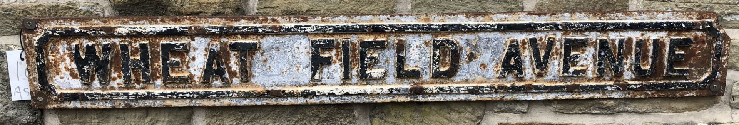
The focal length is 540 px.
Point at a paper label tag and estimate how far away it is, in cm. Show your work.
Pixel: (18, 75)
Edge pixels: (12, 50), (22, 99)
Apparent size = sqrt((22 - 12)**2 + (99 - 50)**2) = 50 px
Real size ~ 10.6 cm
Depth = focal length * real size / apparent size = 540 * 10.6 / 50 = 114.5 cm
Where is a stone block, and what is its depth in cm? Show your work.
Pixel: (634, 105)
Edge pixels: (553, 107), (718, 102)
Apparent size = sqrt((718 - 553)**2 + (107 - 102)**2) = 165 px
Real size ~ 37.6 cm
Depth = focal length * real size / apparent size = 540 * 37.6 / 165 = 123.1 cm
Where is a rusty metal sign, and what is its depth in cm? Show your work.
Pixel: (369, 58)
Edge pixels: (32, 63), (726, 53)
Apparent size = sqrt((726 - 32)**2 + (63 - 53)**2) = 694 px
Real size ~ 147.0 cm
Depth = focal length * real size / apparent size = 540 * 147.0 / 694 = 114.4 cm
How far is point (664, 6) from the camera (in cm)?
116.1
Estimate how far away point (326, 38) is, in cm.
111.9
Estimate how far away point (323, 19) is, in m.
1.118
